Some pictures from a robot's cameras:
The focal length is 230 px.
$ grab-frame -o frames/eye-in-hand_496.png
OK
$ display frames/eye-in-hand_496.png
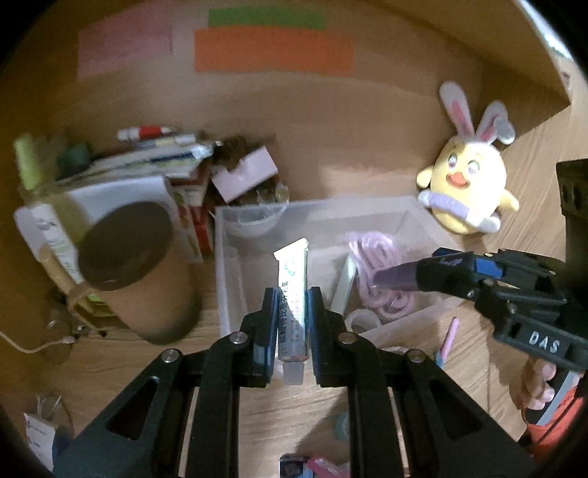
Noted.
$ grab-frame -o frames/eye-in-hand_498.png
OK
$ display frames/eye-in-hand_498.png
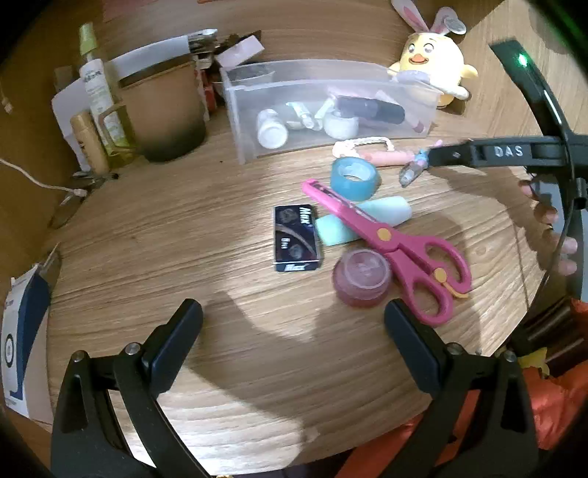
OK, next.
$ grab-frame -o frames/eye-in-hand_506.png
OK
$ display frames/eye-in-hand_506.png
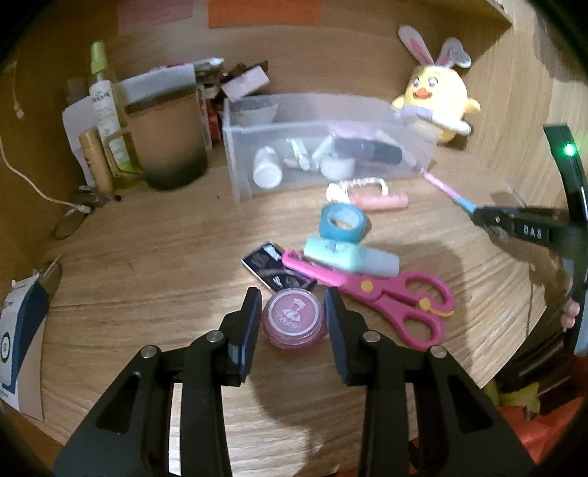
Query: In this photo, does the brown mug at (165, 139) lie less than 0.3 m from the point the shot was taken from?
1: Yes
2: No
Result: 1
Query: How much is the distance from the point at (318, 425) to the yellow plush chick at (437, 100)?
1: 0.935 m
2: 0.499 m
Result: 2
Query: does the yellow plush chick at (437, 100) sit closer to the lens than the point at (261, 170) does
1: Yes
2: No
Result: 2
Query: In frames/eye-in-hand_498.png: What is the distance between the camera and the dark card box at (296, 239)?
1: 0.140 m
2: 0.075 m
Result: 1
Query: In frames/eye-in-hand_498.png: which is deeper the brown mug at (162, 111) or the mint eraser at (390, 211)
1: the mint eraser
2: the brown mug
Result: 2
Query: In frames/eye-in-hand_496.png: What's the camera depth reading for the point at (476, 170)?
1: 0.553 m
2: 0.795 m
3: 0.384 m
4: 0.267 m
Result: 4
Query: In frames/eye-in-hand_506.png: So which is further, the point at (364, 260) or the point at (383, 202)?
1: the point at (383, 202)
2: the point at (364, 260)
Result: 1
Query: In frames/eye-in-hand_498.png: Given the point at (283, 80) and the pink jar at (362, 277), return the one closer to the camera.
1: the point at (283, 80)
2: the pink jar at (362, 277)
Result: 2
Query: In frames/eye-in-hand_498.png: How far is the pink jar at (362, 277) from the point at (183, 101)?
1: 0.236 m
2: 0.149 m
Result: 1
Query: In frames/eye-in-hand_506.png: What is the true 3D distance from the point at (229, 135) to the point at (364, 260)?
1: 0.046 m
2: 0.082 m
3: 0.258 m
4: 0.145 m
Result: 4
